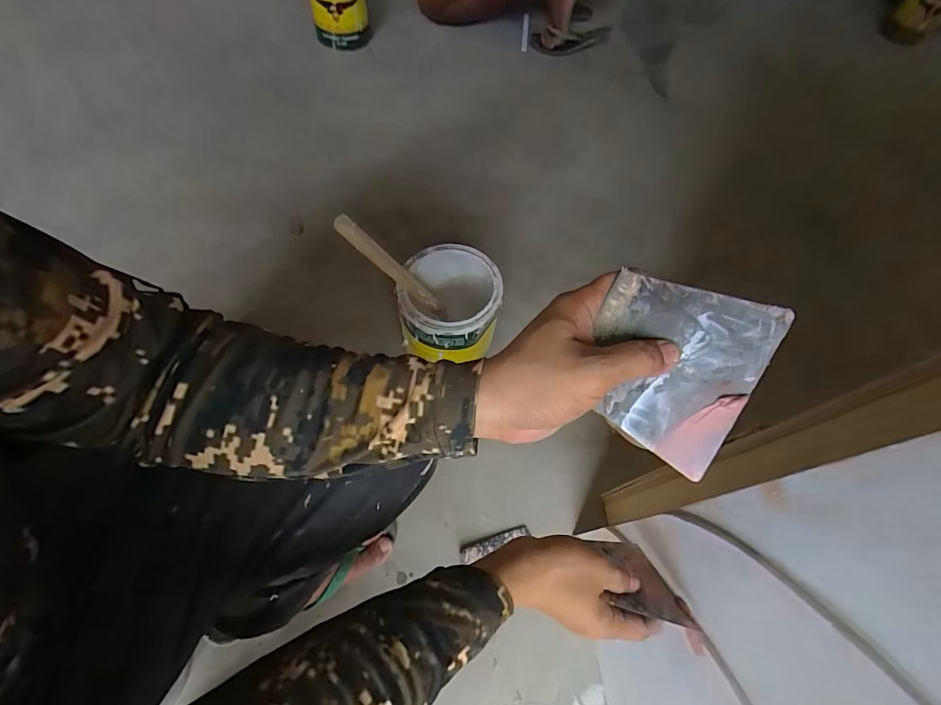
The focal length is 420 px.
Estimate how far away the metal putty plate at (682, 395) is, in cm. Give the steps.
Endpoints: (788, 308), (689, 480)
Actual span ≈ 12.1 cm
Span in pixels = √((788 - 689)² + (480 - 308)²) = 198 px
Depth = focal length · actual span / span in pixels = 420 · 12.1 / 198 = 25.7 cm
